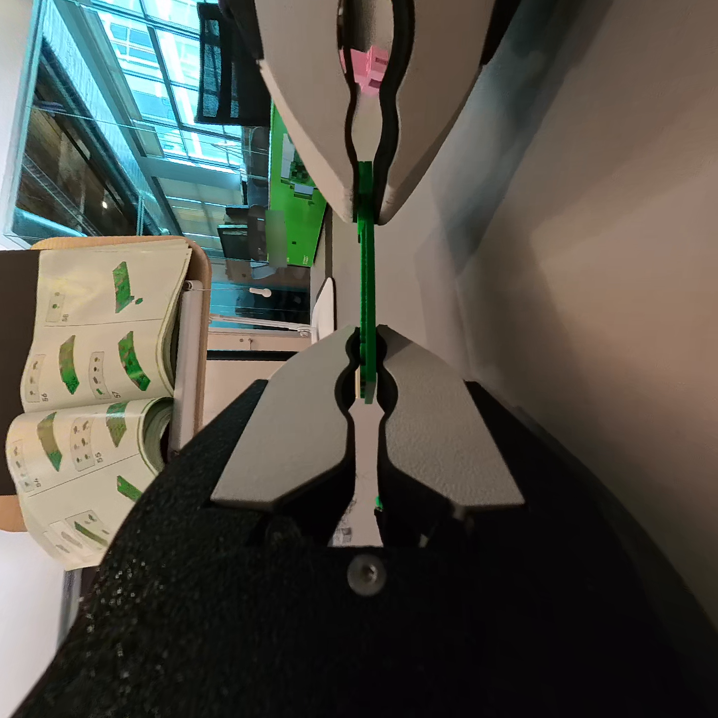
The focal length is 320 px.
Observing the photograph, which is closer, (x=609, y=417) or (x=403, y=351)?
(x=609, y=417)

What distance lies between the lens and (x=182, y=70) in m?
4.082

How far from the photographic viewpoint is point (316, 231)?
1.573 ft

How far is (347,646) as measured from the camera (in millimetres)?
44

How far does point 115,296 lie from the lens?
37.8 centimetres

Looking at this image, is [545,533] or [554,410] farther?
[554,410]

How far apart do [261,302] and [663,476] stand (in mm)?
4339

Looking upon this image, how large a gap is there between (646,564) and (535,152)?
114mm

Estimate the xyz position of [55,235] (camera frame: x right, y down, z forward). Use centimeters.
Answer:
(-292.0, -120.0, 311.0)

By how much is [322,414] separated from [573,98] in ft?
0.366

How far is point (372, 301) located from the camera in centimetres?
11.0

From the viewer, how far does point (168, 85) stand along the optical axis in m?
4.254

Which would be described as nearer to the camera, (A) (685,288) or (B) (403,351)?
(A) (685,288)

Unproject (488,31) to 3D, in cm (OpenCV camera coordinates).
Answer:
(3.5, -8.9, 8.4)

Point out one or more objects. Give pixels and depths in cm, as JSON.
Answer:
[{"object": "green lego plate", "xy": [366, 284], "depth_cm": 11.2}, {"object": "instruction booklet", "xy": [101, 366], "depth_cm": 35.1}]

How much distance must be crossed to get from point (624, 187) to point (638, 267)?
0.066 ft

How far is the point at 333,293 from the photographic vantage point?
1.266 ft

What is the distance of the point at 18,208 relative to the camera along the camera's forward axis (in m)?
2.771
